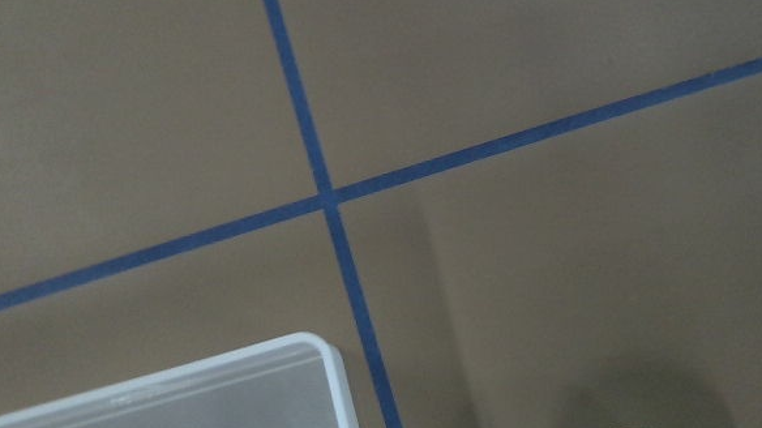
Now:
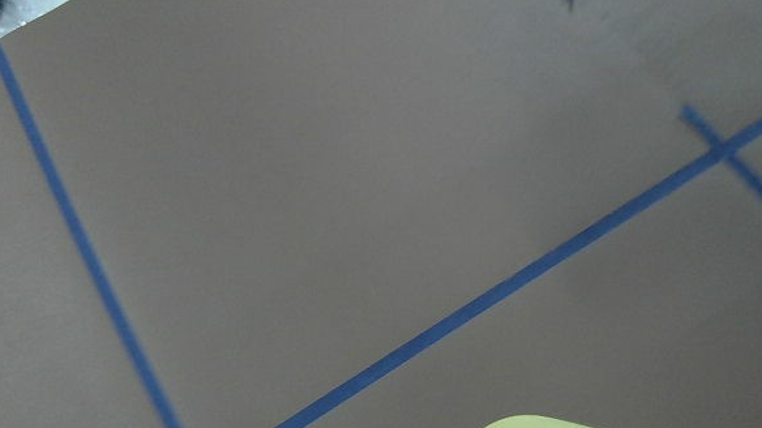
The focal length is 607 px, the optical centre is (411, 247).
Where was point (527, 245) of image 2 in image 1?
[687, 63]
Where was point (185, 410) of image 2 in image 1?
[323, 128]
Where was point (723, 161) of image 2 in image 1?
out of view
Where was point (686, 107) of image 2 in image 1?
out of view
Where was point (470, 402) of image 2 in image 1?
[595, 191]
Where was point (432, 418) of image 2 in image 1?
[557, 195]
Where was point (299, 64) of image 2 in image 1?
out of view
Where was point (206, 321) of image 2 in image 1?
[358, 50]
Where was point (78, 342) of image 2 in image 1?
[223, 35]
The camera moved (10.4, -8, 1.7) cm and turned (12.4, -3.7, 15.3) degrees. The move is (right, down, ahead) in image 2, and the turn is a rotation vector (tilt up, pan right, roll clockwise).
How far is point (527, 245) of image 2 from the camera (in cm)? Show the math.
Match in image 1: (687, 63)
Lens distortion: small
Corrected for the turn = (687, 63) rotated by (-12.4, 3.7, -15.3) degrees = (679, 126)
Shift in x = 679 − 527 = 152 px
Pixels from centre = 679 − 411 = 268 px
Depth = (focal length × move right − pixels from centre × move ahead) ÷ shift = (607 × 10.4 − 268 × 1.7) ÷ 152 = (6312.8 − 455.6) ÷ 152 = 5857.2 ÷ 152 = 38.5 cm
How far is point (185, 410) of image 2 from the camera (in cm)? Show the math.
Match in image 1: (323, 128)
Lens distortion: small
Corrected for the turn = (323, 128) rotated by (-12.4, 3.7, -15.3) degrees = (353, 281)
Shift in x = 353 − 185 = 168 px
Pixels from centre = 353 − 411 = -58 px
Depth = (focal length × move right − pixels from centre × move ahead) ÷ shift = (607 × 10.4 − (-58) × 1.7) ÷ 168 = (6312.8 − (-98.6)) ÷ 168 = 6411.4 ÷ 168 = 38.2 cm
